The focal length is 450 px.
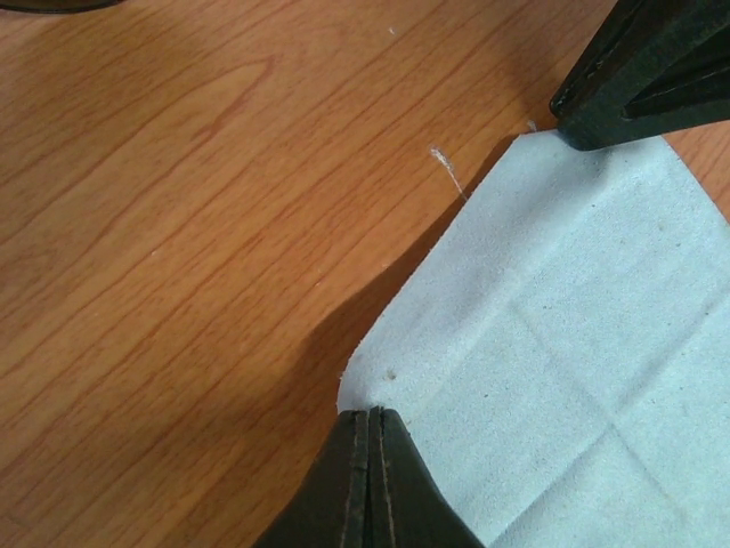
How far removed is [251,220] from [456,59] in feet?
0.26

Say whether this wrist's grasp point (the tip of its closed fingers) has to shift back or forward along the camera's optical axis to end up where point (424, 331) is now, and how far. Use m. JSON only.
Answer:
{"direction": "forward", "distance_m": 0.022}

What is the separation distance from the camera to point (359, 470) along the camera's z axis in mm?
70

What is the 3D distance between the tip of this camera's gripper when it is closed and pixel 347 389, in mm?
15

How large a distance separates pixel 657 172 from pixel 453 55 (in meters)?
0.07

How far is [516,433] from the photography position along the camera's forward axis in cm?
11.7

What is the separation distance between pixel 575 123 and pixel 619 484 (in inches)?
3.91

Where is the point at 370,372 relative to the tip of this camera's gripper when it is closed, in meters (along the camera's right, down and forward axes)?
(0.001, -0.011, 0.015)

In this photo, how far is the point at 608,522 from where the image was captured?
4.60 inches

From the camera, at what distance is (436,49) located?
133mm

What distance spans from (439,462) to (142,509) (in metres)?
0.07

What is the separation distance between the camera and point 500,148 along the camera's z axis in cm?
13.1

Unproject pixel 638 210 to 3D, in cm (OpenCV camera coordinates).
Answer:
(8.4, -2.0, 13.3)

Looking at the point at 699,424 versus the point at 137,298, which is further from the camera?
the point at 699,424

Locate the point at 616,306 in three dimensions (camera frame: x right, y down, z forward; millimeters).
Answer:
(74, 9, 128)

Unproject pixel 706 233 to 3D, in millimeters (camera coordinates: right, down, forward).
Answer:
(107, -13, 137)

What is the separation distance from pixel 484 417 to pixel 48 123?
5.26 inches

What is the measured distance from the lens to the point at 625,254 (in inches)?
5.14

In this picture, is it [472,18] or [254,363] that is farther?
[472,18]

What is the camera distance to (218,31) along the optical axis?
0.12 metres

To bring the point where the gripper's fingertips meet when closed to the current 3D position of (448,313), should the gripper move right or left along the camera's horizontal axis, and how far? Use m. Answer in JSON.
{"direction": "right", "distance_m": 0.022}

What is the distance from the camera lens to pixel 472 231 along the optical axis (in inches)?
4.90

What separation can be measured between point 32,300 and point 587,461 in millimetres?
146

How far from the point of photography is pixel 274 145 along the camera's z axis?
0.12 metres

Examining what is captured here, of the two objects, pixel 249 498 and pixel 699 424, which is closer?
pixel 249 498
